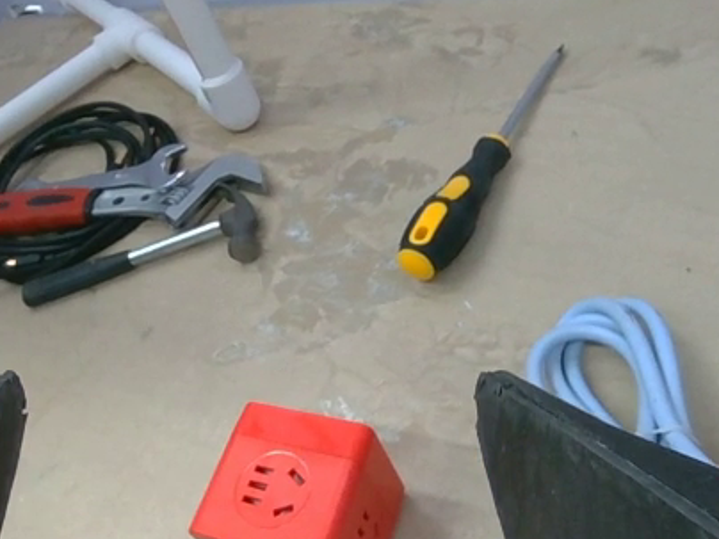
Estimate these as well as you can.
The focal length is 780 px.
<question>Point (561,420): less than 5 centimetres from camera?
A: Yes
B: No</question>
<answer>B</answer>
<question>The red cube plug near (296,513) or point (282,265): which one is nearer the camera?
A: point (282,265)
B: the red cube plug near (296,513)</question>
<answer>B</answer>
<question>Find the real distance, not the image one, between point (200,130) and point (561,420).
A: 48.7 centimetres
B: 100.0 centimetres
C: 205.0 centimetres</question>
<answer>A</answer>
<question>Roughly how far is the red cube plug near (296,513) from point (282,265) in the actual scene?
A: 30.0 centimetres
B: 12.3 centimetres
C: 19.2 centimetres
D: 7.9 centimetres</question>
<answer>C</answer>
